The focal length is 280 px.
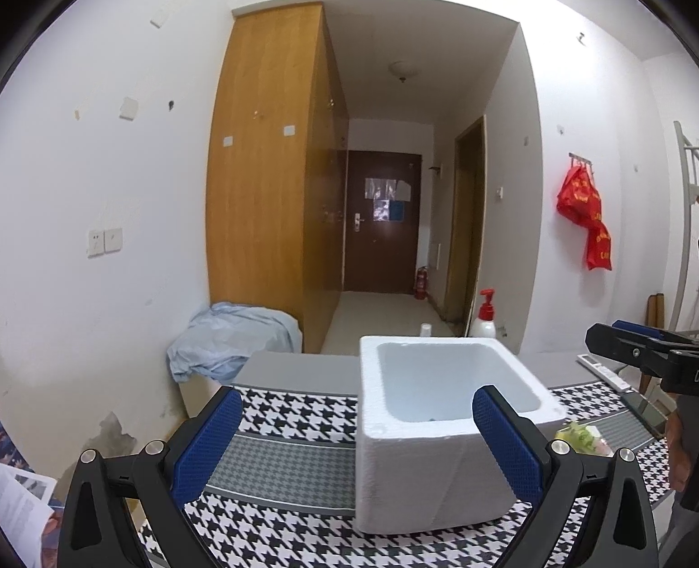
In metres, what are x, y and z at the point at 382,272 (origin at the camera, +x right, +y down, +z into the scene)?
(0.481, -0.168, 4.026)

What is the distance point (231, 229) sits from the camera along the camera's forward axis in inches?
57.02

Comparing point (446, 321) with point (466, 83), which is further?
point (446, 321)

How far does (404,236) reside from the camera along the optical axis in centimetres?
390.0

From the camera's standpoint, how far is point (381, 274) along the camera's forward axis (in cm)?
403.0

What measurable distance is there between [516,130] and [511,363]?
5.936ft

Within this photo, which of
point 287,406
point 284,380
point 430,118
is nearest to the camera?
point 287,406

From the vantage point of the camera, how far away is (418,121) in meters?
3.475

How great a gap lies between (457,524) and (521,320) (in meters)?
1.509

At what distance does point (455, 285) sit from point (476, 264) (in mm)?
628

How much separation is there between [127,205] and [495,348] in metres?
1.238

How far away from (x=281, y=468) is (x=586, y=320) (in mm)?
1908

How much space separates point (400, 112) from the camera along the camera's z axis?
10.578 feet

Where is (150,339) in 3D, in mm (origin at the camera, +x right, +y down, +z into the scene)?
(-886, 226, 987)

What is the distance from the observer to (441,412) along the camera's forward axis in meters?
0.334

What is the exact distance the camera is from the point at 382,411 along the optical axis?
0.194 metres

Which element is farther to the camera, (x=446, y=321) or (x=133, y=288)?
(x=446, y=321)

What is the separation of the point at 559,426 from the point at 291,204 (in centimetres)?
143.3

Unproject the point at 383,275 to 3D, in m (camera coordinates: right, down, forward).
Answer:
(0.488, -0.123, 4.032)

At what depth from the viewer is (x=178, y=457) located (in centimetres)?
5.8

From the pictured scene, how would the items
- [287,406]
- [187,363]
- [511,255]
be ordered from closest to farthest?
[287,406], [187,363], [511,255]

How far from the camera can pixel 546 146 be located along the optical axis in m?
1.122

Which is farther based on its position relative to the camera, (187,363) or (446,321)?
(446,321)
